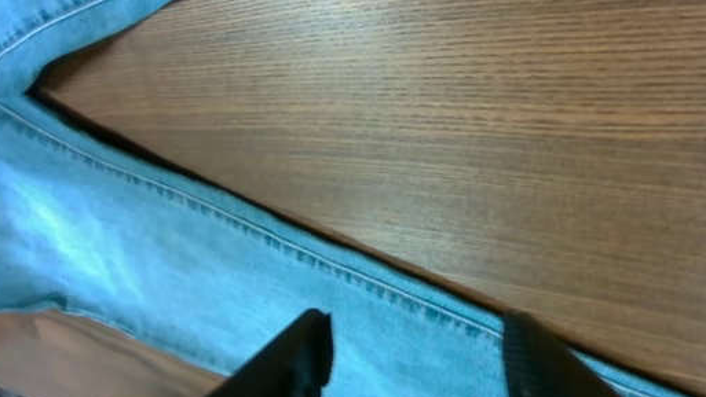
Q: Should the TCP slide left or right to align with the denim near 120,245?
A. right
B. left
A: B.
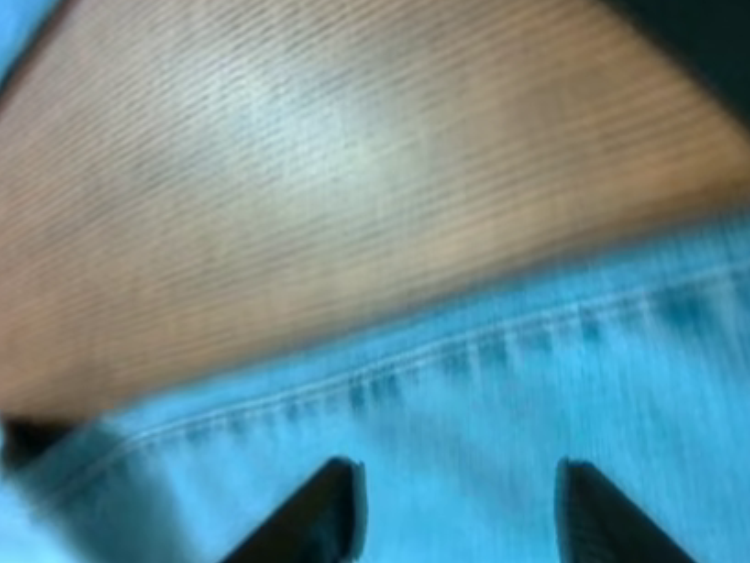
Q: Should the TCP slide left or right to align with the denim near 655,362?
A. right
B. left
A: A.
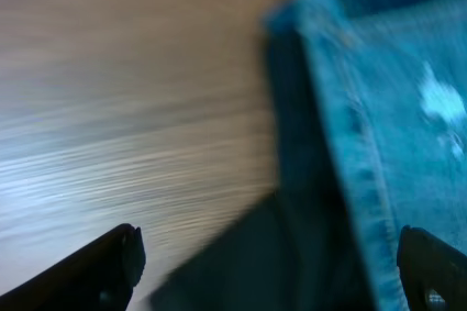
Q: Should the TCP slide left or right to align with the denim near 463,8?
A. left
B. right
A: B.
